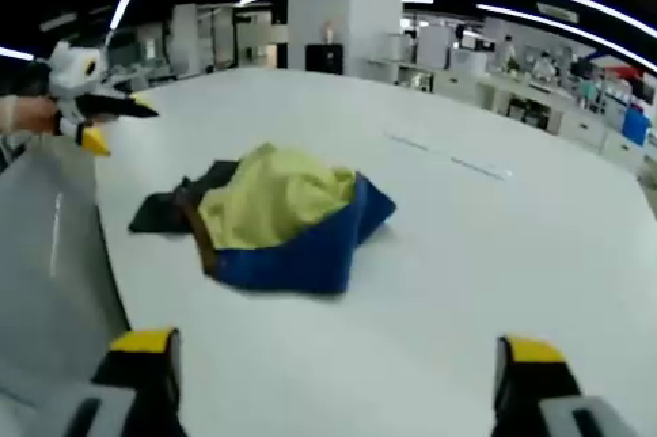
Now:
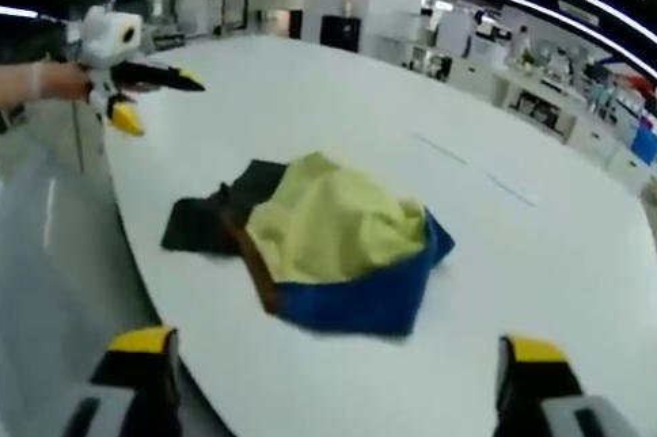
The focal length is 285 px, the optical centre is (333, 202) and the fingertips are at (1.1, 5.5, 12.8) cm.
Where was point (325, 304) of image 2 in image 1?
[260, 266]
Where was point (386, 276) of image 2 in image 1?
[314, 233]
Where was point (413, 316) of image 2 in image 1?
[345, 274]
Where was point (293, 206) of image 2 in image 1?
[237, 184]
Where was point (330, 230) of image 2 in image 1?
[264, 197]
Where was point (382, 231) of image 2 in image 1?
[309, 192]
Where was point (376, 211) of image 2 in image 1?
[303, 173]
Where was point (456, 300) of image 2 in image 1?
[404, 262]
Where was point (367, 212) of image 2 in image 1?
[293, 175]
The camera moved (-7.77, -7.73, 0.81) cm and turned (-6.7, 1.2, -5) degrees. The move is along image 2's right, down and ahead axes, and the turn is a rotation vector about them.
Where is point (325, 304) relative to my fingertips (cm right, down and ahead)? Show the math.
Match in image 1: (260, 266)
Lens distortion: small
Without the rotation = (260, 266) rotated by (6.7, -1.2, 5) degrees = (251, 225)
Shift in y = 225 - 304 = -79 px
Pixels from centre = 225 - 202 = 23 px
Depth = (focal length * move down - pixels from centre * move ahead) / shift = (285 * (-7.73) - 23 * 0.81) / (-79) = (-2203.05 - 18.63) / (-79) = -2221.68 / (-79) = 28.1 cm
Right of the camera ≈ -0.8 cm
Down from the camera ≈ 10.6 cm
Offset = (right, down, depth) - fingertips = (-0.8, 10.6, 28.1) - (1.1, 5.5, 12.8) = (-1.9, 5.1, 15.3) cm
If I closed now, would that point be between the fingertips? no
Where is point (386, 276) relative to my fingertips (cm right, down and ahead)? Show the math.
Match in image 1: (314, 233)
Lens distortion: small
Without the rotation = (314, 233) rotated by (6.7, -1.2, 5) degrees = (307, 198)
Shift in x = 307 - 386 = -79 px
Pixels from centre = 307 - 333 = -26 px
Depth = (focal length * move right - pixels from centre * move ahead) / shift = (285 * (-7.77) - (-26) * 0.81) / (-79) = (-2214.45 - (-21.06)) / (-79) = -2193.39 / (-79) = 27.8 cm
Right of the camera ≈ 5.3 cm
Down from the camera ≈ 7.5 cm
Offset = (right, down, depth) - fingertips = (5.3, 7.5, 27.8) - (1.1, 5.5, 12.8) = (4.2, 2.0, 15.0) cm
If I closed now, would that point be between the fingertips? no
